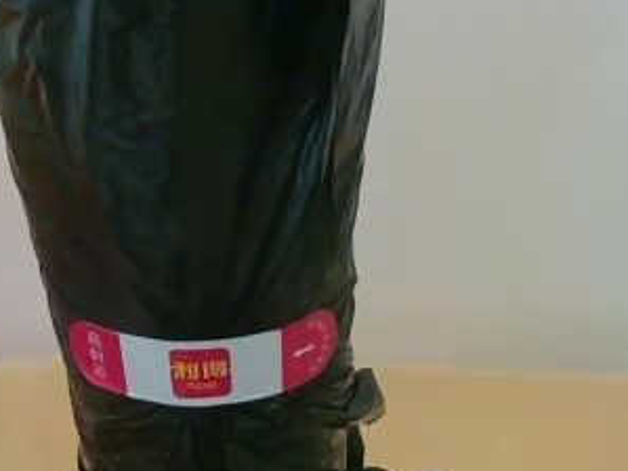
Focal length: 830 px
Which of pixel 484,326 and pixel 131,261 is the camera farther from?
=> pixel 484,326
Which of pixel 154,270 and pixel 461,438 is the camera farther from?
=> pixel 461,438
Which of pixel 118,87 and pixel 467,209 is the camera farther from?
=> pixel 467,209
What is the depth value of pixel 173,114?
=> 8.5 cm
How far off is pixel 461,438 from pixel 173,114?
=> 25.3 cm
How far are pixel 484,326 and pixel 118,87 from each other?
=> 30.6 cm
what is distance between pixel 154,270 and pixel 467,209
=> 26.1 cm
